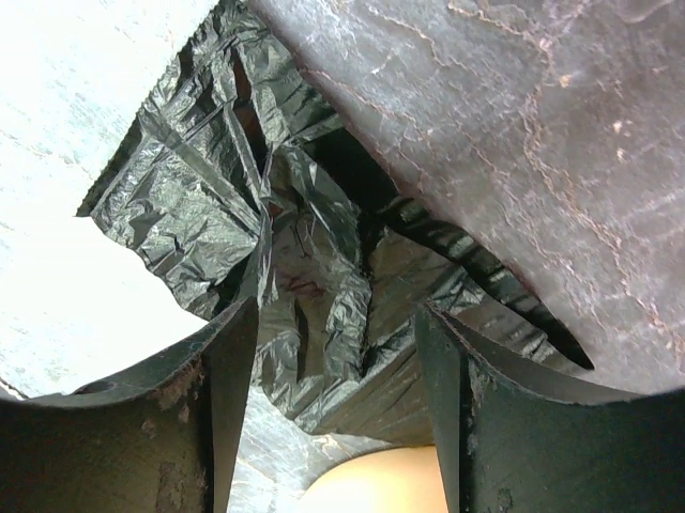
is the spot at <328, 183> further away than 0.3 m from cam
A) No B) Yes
A)

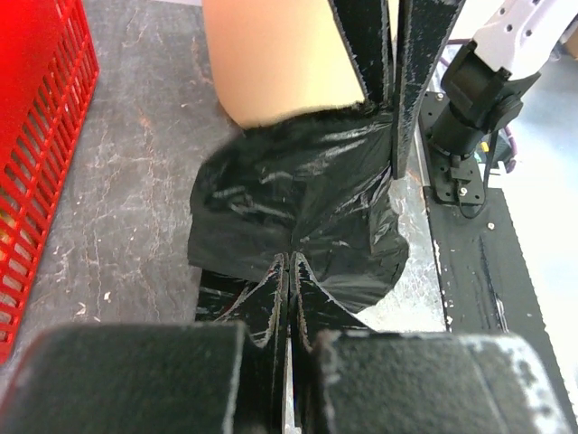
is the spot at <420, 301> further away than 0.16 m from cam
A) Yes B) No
A)

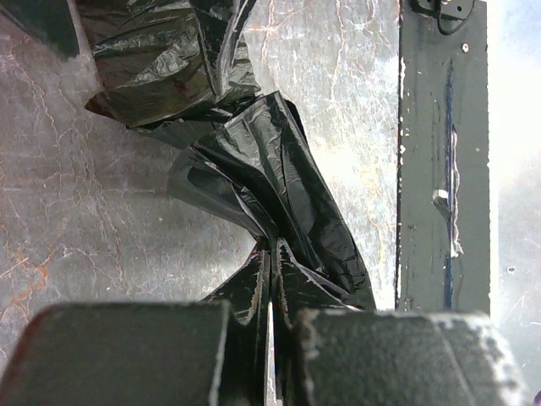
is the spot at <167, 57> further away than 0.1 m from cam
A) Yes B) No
A)

